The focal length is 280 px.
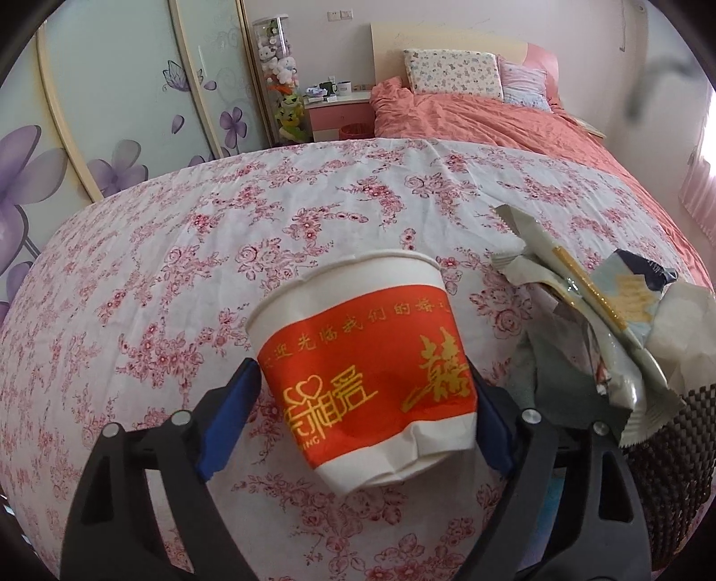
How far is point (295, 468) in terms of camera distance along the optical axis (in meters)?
0.100

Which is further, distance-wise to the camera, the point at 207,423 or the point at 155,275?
the point at 155,275

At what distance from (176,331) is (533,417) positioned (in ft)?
0.623

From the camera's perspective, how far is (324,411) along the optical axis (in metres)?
0.084

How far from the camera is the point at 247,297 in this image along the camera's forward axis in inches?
6.33

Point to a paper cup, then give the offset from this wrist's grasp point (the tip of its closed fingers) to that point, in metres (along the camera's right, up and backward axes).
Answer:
(358, 358), offset (0.001, 0.013, 0.042)

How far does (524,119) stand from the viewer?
1141 millimetres

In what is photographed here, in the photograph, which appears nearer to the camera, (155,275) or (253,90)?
(155,275)

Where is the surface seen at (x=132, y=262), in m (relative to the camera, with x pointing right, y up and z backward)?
(-0.218, 0.029, -0.201)

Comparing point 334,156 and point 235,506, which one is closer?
point 235,506

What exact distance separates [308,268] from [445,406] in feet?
0.394

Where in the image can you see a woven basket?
(671,447)

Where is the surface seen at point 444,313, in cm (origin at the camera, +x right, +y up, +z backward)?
(3.3, -0.8, -10.0)

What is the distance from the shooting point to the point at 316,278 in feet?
0.335

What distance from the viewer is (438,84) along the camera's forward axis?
134.0 cm

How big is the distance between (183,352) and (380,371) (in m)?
0.124

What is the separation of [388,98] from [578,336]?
1595 millimetres

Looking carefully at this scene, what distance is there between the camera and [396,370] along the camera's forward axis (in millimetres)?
85

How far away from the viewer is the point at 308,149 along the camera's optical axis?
29.5 centimetres

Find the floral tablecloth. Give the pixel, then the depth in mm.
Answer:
(179, 268), 185 mm
